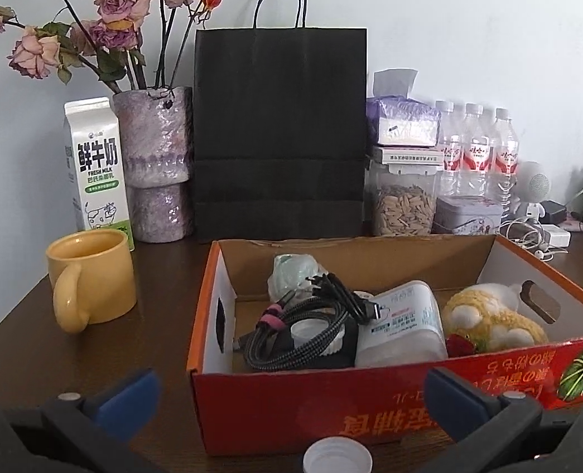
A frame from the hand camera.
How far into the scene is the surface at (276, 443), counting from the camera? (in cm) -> 23.7 centimeters
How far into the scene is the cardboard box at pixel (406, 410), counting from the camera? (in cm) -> 23.6 centimeters
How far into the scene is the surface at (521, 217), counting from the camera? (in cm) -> 72.8 centimeters
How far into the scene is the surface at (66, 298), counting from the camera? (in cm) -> 33.6 centimeters
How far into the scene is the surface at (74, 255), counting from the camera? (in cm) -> 43.3 centimeters
